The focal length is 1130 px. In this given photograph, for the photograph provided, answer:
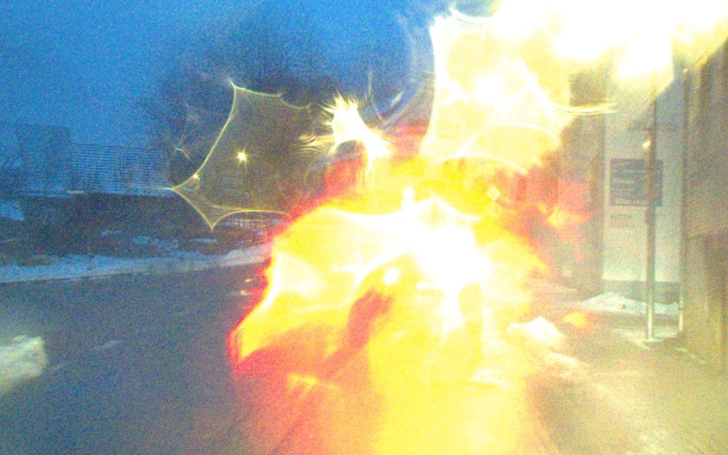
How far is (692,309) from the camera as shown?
15.3 m

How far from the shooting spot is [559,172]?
1719 inches

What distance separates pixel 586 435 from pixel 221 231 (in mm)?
65629

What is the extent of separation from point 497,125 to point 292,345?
40054 mm

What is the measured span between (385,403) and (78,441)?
314 centimetres

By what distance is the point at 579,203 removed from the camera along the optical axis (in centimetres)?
3405

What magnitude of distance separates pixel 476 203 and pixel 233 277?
64.3 feet

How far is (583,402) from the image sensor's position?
1114 cm

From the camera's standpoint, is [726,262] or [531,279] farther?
[531,279]

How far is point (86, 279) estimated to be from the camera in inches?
1514

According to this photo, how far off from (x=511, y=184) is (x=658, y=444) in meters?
45.5

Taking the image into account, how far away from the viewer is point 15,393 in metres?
12.0

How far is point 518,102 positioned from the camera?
52.5m

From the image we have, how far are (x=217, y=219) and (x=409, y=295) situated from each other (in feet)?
199

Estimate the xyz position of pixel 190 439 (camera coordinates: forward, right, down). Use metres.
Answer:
(9.32, -1.40, 1.64)

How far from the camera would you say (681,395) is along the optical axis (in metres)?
10.8

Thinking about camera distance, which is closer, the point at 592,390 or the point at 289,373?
the point at 592,390

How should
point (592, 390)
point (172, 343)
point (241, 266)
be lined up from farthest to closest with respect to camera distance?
point (241, 266) > point (172, 343) > point (592, 390)

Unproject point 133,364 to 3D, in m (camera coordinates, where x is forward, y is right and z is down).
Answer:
(15.05, -2.99, 1.71)

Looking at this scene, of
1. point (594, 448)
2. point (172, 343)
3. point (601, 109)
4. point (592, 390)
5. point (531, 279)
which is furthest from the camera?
point (531, 279)

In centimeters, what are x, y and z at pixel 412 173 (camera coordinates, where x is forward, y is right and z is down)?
(5477, 233, -246)

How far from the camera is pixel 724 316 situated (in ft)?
45.5
